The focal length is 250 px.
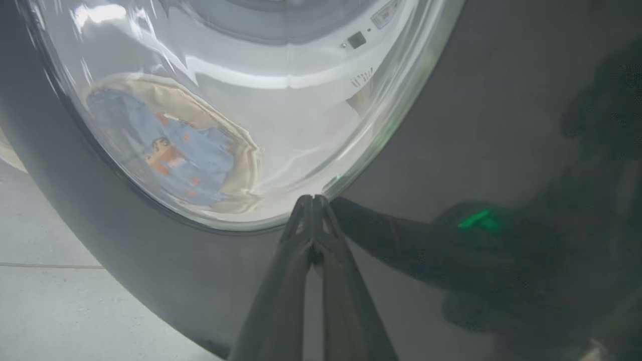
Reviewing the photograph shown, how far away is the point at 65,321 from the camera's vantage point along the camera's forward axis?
0.398 m

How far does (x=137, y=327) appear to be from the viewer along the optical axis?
1.593 ft

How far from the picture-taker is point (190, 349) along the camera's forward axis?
1.844 ft

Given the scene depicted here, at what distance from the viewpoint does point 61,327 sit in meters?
0.392

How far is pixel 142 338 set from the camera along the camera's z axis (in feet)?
1.593

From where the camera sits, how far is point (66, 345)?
389mm

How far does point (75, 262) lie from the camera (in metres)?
0.404
